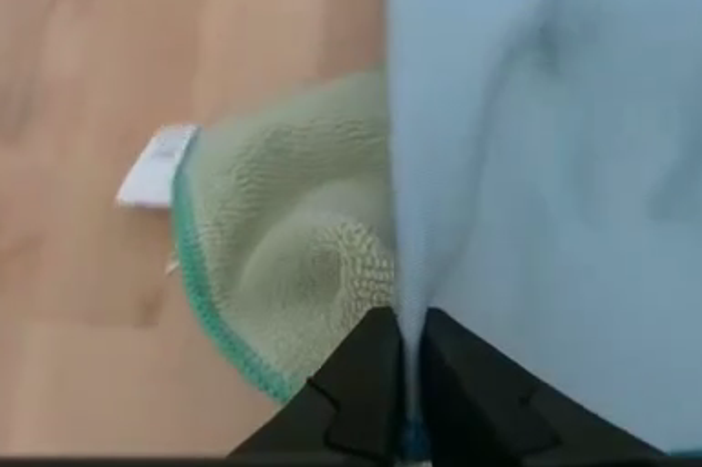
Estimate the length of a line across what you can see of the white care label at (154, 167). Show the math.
Physical span: about 3.1 cm
Endpoints: (141, 206), (169, 127)
Span in the image = sqrt((169 - 141)^2 + (206 - 127)^2) = 84 px
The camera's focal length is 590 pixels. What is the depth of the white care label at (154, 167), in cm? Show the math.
Distance from the camera = focal length * physical span / span in the image = 590 * 3.1 / 84 = 21.8 cm
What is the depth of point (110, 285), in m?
0.203
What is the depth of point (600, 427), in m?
0.063
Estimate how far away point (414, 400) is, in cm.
9.7
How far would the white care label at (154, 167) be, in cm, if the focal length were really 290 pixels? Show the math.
Distance from the camera = focal length * physical span / span in the image = 290 * 3.1 / 84 = 10.7 cm
